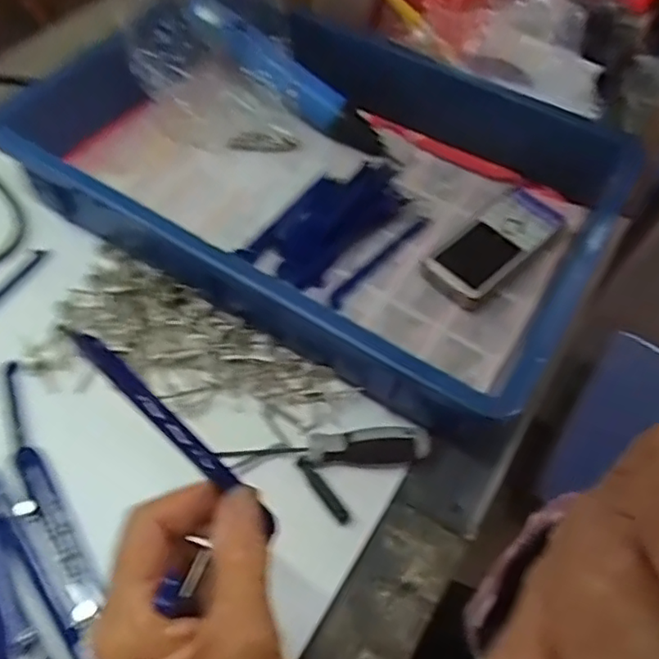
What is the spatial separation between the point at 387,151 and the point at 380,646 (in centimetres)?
40.9

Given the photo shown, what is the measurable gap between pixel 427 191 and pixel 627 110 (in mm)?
266

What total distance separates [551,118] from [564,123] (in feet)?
0.036

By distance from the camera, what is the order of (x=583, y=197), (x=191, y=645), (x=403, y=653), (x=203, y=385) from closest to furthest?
1. (x=191, y=645)
2. (x=403, y=653)
3. (x=203, y=385)
4. (x=583, y=197)

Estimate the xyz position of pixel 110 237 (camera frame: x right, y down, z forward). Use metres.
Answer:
(-0.180, -0.075, 0.495)

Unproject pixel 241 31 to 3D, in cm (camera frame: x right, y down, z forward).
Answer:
(-7.9, -26.5, 55.0)

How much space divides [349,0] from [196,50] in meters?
0.170

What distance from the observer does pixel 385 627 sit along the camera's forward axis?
1.163 ft

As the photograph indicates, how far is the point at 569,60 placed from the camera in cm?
63.0

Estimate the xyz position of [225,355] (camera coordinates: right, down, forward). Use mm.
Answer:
(-74, 19, 429)

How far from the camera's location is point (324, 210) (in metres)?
0.520

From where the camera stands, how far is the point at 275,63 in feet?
1.814

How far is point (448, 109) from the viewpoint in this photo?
22.85 inches

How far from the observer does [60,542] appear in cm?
35.5

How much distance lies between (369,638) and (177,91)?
460 mm

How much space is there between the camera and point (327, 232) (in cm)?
50.5

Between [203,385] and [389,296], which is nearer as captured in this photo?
[203,385]

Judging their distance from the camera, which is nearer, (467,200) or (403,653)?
(403,653)

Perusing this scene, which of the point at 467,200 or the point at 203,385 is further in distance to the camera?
the point at 467,200

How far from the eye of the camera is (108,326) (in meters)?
0.440

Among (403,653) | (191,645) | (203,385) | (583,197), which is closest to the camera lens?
(191,645)

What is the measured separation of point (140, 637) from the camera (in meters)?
0.183

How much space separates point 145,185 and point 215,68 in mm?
122
